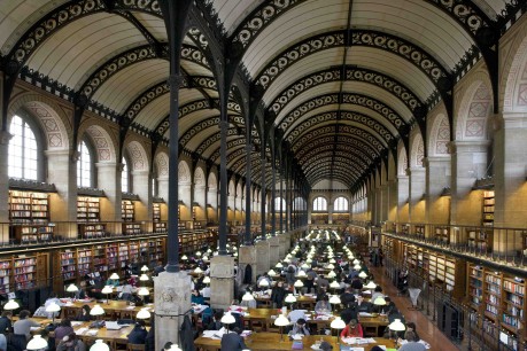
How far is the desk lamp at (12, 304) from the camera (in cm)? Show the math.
Endpoints: (3, 306), (19, 306)
Physical size ≈ 36.0 cm
Size in the image = 19 − 3 = 16 px
Focal length ≈ 470 px
Depth = focal length × physical size ÷ size in the image = 470 × 36.0 ÷ 16 = 1057.5 cm
